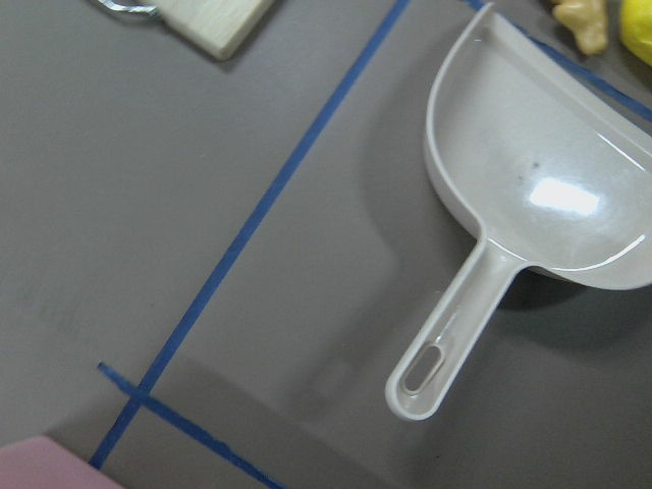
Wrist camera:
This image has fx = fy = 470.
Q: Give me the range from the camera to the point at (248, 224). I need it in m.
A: 0.364 m
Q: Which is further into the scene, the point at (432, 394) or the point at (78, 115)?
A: The point at (78, 115)
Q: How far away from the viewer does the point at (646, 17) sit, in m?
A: 0.363 m
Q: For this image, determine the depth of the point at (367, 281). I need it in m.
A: 0.362 m
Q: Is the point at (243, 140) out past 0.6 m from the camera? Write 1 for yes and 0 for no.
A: 0
